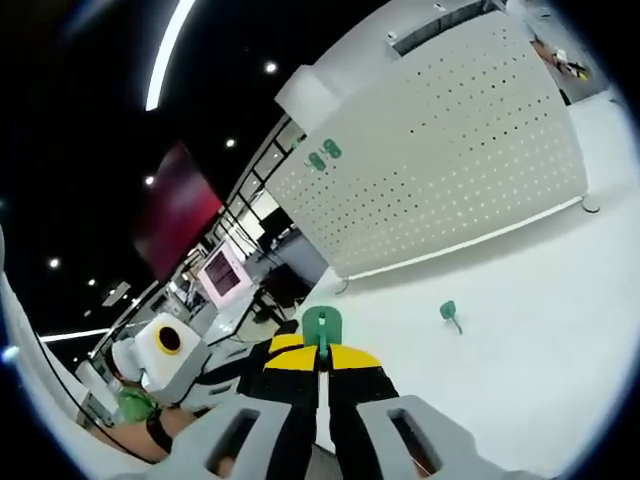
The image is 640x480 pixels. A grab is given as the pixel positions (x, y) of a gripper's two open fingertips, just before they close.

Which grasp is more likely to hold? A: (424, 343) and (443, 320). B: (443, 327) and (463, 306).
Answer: B

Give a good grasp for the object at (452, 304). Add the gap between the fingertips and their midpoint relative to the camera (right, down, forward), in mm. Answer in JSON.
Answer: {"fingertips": [[446, 328], [462, 305]], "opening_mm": 45, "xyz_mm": [194, 102, 256]}

